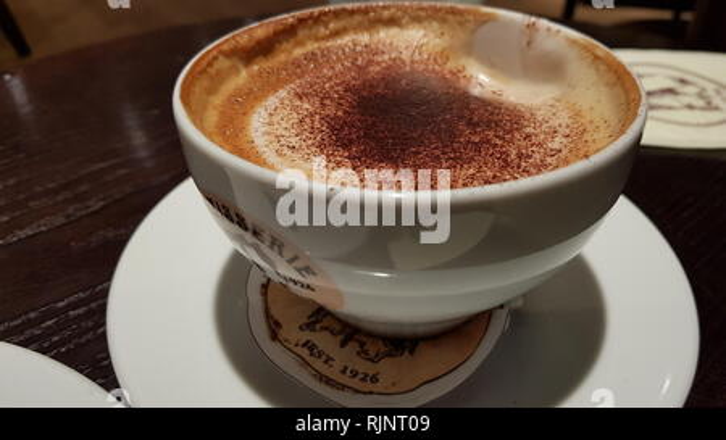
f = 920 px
<question>What's the depth to the white saucer located at x=533, y=365?
[A] 8.8 centimetres
[B] 14.9 centimetres
[C] 25.0 centimetres</question>
<answer>[C]</answer>
<question>Pick the nearer of the point at x=136, y=350 and the point at x=400, y=199.
[A] the point at x=136, y=350
[B] the point at x=400, y=199</question>
<answer>[B]</answer>
<question>Please tell me the depth of the point at x=605, y=79 as seen from the camera.
[A] 26.7 centimetres
[B] 53.0 centimetres</question>
<answer>[A]</answer>
